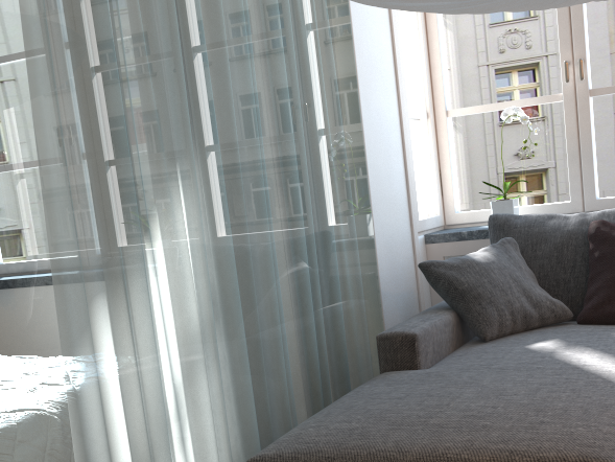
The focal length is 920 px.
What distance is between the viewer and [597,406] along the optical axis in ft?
7.64

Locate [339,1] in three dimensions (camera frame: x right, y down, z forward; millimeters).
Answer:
(128, -876, 3697)

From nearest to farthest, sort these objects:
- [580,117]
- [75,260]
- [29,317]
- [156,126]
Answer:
[29,317], [75,260], [156,126], [580,117]

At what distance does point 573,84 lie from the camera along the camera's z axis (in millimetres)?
4344

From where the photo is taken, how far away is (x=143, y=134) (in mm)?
2444

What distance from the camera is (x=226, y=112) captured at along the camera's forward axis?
283 cm

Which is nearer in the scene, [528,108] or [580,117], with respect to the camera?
[580,117]

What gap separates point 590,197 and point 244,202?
2113mm

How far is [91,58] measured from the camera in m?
2.29

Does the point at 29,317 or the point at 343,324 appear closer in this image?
the point at 29,317

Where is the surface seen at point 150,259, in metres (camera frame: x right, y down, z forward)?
(-0.40, 0.08, 2.41)

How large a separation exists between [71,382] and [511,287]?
1.98 metres

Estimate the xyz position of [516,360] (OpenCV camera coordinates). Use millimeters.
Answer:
(689, 423, 2997)

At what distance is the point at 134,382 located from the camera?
2293 mm

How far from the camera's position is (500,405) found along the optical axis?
2.43 meters

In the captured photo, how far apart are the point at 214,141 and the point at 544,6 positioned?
99cm

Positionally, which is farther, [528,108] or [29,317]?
[528,108]

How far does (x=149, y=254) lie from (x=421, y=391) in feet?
2.97

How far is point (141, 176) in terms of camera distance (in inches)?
95.1

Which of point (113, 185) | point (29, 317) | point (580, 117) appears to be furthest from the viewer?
point (580, 117)

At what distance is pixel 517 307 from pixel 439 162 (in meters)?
1.33

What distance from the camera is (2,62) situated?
6.63ft

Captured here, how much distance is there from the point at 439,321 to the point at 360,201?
0.63 m
